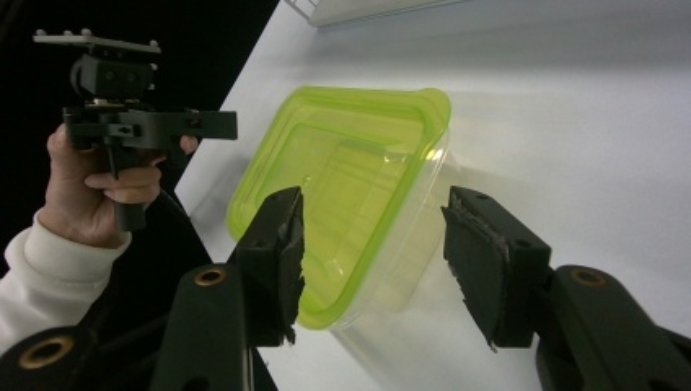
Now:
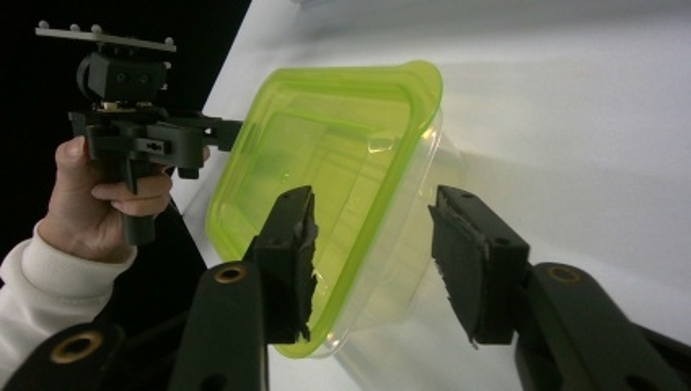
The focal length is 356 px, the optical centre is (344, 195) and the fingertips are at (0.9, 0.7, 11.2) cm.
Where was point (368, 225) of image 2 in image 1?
[379, 229]
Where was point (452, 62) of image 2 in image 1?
[457, 91]
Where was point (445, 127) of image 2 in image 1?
[450, 145]
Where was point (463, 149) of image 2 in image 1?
[464, 164]
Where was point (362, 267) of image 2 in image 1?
[372, 265]
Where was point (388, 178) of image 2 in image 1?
[400, 187]
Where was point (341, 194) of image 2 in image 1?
[354, 201]
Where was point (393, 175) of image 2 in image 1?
[404, 184]
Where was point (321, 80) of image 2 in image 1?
[341, 98]
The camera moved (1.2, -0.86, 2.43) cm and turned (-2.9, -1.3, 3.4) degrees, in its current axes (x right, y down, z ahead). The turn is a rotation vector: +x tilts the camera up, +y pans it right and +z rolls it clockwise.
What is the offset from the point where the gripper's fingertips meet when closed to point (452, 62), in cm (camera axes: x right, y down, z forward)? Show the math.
Match in image 1: (457, 91)
Lens distortion: small
With the camera's turn undone = (457, 91) rotated by (2.9, 1.3, -3.4) degrees = (461, 63)
Shift in x = 461 − 452 = 9 px, too small to triangulate
Estimated depth ≈ 17.9 cm
Right of the camera = (x − centre x) × depth / focal length = (452 − 344) × 17.9 / 356 = 5.4 cm
Down from the camera = (y − centre y) × depth / focal length = (62 − 195) × 17.9 / 356 = -6.7 cm
Offset = (right, down, depth) − fingertips = (5.4, -6.7, 17.9) − (0.9, 0.7, 11.2) = (4.5, -7.4, 6.7) cm
Would the fingertips close on that exact spot? no
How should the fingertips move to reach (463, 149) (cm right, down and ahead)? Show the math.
Match in image 1: (464, 164)
Lens distortion: small
With the camera's turn undone = (464, 164) rotated by (2.9, 1.3, -3.4) degrees = (471, 138)
Shift in y = 138 − 149 = -11 px
Pixels from centre = 138 − 195 = -57 px
Depth = (focal length × move down − pixels from centre × move ahead) / shift = (356 × (-0.86) − (-57) × 2.43) / (-11) = (-306.16 − (-138.51)) / (-11) = -167.65 / (-11) = 15.2 cm
Right of the camera = (x − centre x) × depth / focal length = (463 − 344) × 15.2 / 356 = 5.1 cm
Down from the camera = (y − centre y) × depth / focal length = (149 − 195) × 15.2 / 356 = -2.0 cm
Offset = (right, down, depth) − fingertips = (5.1, -2.0, 15.2) − (0.9, 0.7, 11.2) = (4.2, -2.7, 4.0) cm
Would the fingertips close on that exact spot? no
